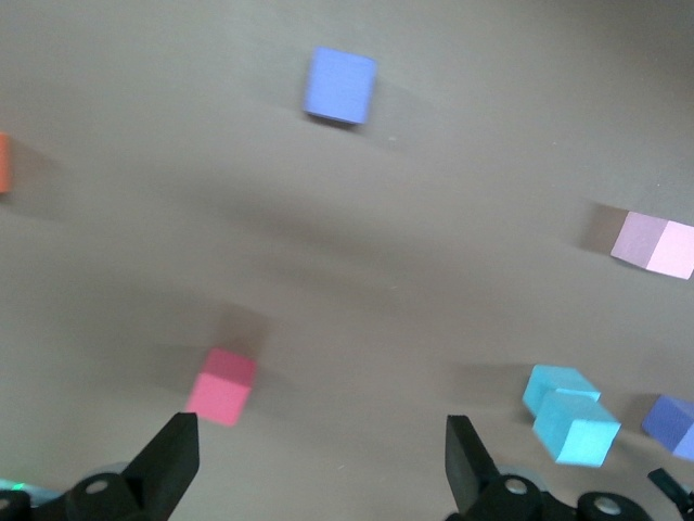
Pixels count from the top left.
Find the real distance, not the image one, between point (596,307) and point (22,261). Give it in m. Answer in a sentence.

The 3D distance between point (596,307) and point (22,261) comes to 0.72 metres.

From the camera's point of view, is point (159,295) or point (629,471) farther away? Answer in a sentence.

Out of point (629,471) and point (159,295), the one further from the camera is point (629,471).

I'm wondering how far point (629,471) is from point (159,295). Give it in m. Answer in a sentence.

Measured point to point, point (159,295) and point (629,471) are 0.75 metres apart.

How far does point (421,308) lie from the point of view of this shot? Give it in m. Answer in a sentence.

Point (421,308) has a depth from the camera of 0.54 metres.

ok so point (596,307) and point (22,261), which one is further away from the camera in this shot
Answer in a sentence.

From the camera's viewpoint, the farther of point (596,307) and point (22,261) is point (596,307).

What's the camera depth reading for point (526,216)? Give it in m. Answer in a sentence.

Seen from the camera, point (526,216) lies at a depth of 0.52 metres.

Estimate the true distance between point (421,308) and point (526,216). Give it in m. Answer in a sentence.

Point (421,308) and point (526,216) are 0.17 metres apart.

Camera distance of point (185,348)? Give it in m. Answer in a sentence.

Looking through the camera, point (185,348) is about 0.53 metres away.

